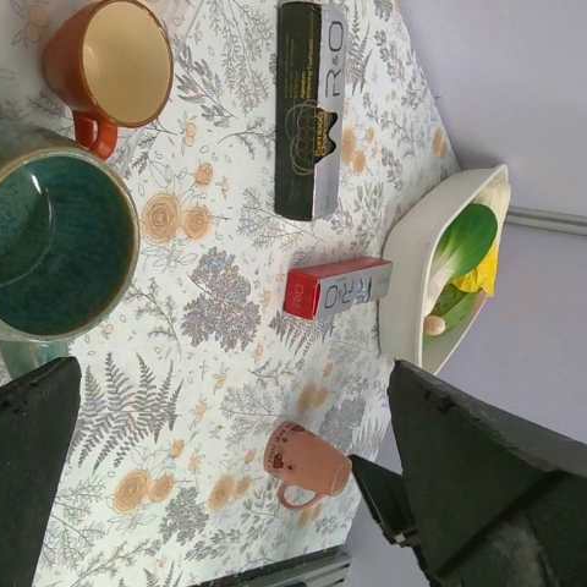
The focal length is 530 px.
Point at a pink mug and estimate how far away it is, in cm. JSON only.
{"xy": [305, 461], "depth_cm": 61.2}
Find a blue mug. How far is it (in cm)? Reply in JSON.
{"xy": [16, 243], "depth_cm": 30.5}
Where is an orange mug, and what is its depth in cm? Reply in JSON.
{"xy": [107, 64], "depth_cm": 27.2}
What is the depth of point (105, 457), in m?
0.423
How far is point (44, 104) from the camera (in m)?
0.308
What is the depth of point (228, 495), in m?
0.592
